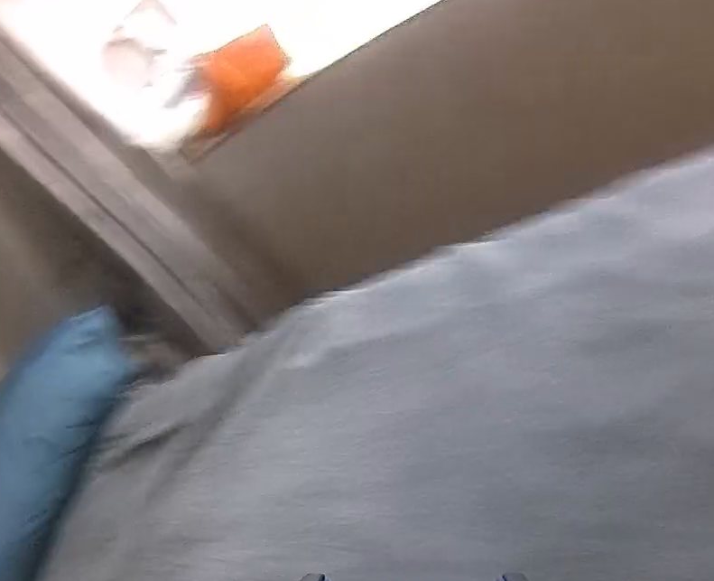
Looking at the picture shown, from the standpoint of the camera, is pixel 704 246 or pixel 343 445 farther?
pixel 343 445

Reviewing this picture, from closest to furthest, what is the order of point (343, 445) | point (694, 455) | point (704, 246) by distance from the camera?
point (694, 455), point (704, 246), point (343, 445)

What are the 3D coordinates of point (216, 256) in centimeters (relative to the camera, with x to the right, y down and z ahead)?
(-28.9, -7.7, 137.5)

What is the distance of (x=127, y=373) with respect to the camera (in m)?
0.921

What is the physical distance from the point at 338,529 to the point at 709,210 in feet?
1.009

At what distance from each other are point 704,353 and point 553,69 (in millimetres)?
877

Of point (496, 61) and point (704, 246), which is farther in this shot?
point (496, 61)

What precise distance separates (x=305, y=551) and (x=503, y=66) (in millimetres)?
935

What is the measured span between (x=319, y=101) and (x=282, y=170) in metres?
0.173

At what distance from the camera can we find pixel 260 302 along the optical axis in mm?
1413

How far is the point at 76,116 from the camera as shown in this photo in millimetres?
1275

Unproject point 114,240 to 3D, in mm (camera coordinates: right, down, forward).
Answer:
(-471, -111, 1258)

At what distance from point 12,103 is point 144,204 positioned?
0.365 m

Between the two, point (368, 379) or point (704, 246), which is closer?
point (704, 246)

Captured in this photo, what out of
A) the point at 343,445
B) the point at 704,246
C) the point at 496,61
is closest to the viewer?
the point at 704,246

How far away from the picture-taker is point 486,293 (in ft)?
1.583

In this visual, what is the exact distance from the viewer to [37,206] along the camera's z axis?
133.2cm

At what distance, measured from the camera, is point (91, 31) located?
1.477m

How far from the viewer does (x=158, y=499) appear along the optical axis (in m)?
0.593

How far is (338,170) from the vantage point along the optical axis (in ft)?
4.311

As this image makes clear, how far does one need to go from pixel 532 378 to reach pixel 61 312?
3.869 feet

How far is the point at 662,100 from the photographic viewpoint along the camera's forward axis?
40.15 inches

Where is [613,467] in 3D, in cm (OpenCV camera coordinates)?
(12.0, 8.0, 29.1)
